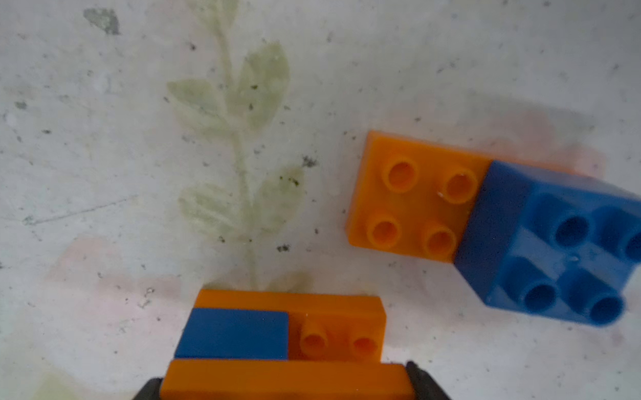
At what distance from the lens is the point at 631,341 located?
13.8 cm

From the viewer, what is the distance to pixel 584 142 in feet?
0.363

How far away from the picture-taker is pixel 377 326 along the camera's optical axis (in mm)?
114

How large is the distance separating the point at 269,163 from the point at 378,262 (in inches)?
1.90

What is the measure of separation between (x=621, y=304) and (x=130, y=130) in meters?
0.133

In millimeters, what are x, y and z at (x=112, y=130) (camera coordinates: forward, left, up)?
(97, 63, 20)

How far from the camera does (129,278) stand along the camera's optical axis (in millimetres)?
114

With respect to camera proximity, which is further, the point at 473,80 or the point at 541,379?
the point at 541,379

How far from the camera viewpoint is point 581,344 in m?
0.137

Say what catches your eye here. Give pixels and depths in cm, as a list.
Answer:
- blue square brick (566,248): 8.2 cm
- long orange brick (288,386): 8.5 cm

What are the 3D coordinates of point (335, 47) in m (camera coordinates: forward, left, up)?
(0.096, -0.003, 0.039)

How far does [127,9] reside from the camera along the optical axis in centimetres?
8.7

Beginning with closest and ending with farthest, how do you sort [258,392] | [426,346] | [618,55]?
[258,392]
[618,55]
[426,346]

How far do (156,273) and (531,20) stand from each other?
5.22 inches

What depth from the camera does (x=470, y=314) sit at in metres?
0.129

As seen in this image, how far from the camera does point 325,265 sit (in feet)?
0.387

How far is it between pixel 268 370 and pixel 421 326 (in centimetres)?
6.4

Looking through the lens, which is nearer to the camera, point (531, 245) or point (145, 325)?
point (531, 245)
